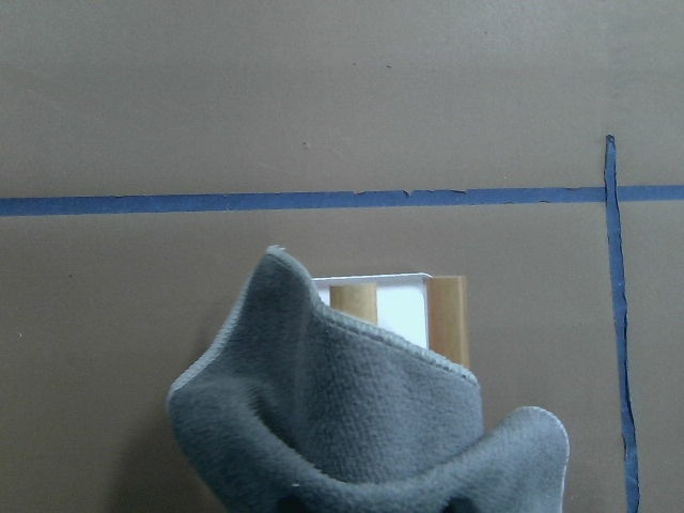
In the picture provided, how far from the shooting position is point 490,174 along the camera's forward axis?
1.018ft

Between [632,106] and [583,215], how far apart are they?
0.082 m

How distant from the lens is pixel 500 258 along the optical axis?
1.012ft

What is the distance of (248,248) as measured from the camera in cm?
28.8

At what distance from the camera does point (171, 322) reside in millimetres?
280

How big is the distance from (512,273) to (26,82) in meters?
0.304

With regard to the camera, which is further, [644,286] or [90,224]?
[644,286]

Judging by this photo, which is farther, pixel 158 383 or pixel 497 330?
pixel 497 330

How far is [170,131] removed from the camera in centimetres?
28.6

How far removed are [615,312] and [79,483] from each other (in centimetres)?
33.2

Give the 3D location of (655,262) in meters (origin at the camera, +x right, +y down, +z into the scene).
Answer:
(0.203, 0.002, 0.322)

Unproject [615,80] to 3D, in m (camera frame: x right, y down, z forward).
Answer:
(0.179, -0.117, 0.325)

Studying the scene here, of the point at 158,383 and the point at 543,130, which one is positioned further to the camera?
the point at 543,130

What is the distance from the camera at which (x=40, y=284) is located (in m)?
0.272

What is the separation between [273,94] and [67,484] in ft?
0.809

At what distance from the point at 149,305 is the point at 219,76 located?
0.138m

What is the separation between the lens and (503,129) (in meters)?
0.313

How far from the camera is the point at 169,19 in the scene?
289 mm

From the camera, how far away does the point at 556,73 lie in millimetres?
319

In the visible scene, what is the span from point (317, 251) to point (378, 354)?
127 mm

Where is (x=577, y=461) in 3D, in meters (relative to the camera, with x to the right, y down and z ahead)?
(0.146, 0.126, 0.308)
